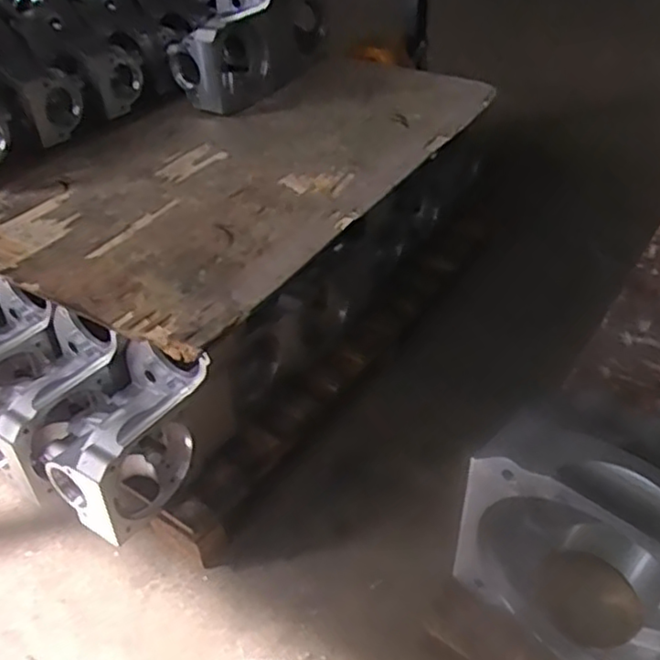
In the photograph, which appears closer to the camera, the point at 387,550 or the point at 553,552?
the point at 553,552

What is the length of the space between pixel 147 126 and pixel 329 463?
2.634 feet

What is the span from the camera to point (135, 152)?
128.0cm

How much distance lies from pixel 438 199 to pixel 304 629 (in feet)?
3.660

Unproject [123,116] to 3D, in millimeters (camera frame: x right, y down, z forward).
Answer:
(-445, -461, 1434)

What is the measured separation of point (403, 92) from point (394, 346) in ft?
1.909

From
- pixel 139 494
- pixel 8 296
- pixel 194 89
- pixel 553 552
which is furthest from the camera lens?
pixel 194 89

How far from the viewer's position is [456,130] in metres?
1.348

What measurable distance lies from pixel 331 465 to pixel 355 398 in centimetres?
14.1

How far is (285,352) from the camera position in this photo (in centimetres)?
124.2

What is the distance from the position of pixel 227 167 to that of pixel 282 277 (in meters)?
0.390

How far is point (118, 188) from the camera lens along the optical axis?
117.9cm

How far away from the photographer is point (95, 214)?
1.131m

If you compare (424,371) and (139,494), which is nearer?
(139,494)

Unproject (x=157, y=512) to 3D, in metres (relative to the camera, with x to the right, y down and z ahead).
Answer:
(-0.276, 0.292, 1.064)

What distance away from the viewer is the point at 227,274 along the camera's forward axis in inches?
38.73

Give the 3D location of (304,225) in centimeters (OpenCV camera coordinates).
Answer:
(-4.1, -16.9, 107.3)

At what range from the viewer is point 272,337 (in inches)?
47.64

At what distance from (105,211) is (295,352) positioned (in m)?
0.421

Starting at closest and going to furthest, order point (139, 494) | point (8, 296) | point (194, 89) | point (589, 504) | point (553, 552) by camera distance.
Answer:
1. point (589, 504)
2. point (553, 552)
3. point (139, 494)
4. point (8, 296)
5. point (194, 89)

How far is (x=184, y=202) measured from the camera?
1.153 meters

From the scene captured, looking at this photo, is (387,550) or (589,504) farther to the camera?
(387,550)

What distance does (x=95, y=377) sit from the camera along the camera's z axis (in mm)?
1081
